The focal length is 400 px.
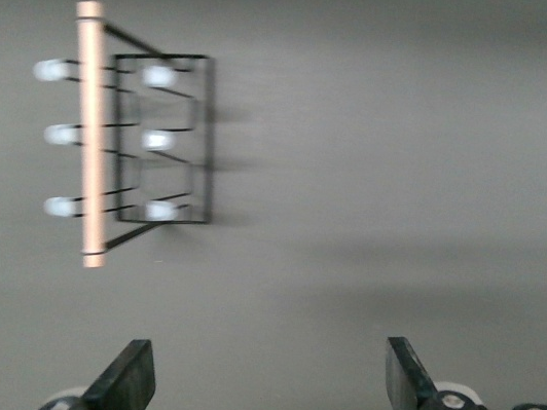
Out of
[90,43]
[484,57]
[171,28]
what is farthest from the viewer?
[171,28]

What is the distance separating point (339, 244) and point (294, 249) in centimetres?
6.3

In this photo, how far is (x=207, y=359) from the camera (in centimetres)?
59.0

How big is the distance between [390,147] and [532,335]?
33.1 cm

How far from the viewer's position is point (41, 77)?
1.862 ft

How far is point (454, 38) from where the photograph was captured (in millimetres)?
498

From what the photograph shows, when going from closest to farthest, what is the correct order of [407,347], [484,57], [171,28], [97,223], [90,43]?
[407,347]
[90,43]
[97,223]
[484,57]
[171,28]

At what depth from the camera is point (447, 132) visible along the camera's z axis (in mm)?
512

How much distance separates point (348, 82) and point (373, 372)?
1.338ft

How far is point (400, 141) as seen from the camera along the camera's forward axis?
52.1 centimetres

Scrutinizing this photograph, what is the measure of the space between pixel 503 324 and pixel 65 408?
57.9 cm

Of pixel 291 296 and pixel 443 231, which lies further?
pixel 291 296

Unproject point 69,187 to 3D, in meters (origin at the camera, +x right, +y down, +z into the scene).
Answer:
(-0.290, -0.025, 0.583)

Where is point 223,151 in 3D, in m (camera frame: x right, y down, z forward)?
(-0.067, -0.073, 0.551)

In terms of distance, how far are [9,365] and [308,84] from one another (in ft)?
2.023

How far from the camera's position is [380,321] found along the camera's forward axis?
0.552m

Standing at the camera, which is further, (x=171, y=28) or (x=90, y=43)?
(x=171, y=28)

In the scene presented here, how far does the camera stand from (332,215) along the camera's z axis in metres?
0.543

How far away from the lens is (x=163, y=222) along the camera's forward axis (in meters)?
0.567

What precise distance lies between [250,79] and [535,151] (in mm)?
387

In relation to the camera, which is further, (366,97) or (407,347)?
(366,97)

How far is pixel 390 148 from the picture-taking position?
1.718 ft

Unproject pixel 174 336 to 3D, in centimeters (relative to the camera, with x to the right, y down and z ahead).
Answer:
(-14.6, 19.5, 59.2)
